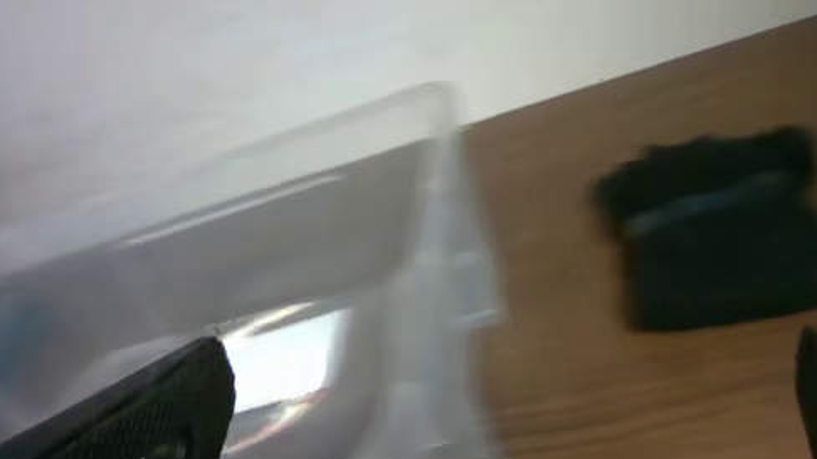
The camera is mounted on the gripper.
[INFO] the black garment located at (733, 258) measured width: 10.5 cm
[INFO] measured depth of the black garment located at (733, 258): 28.7 cm
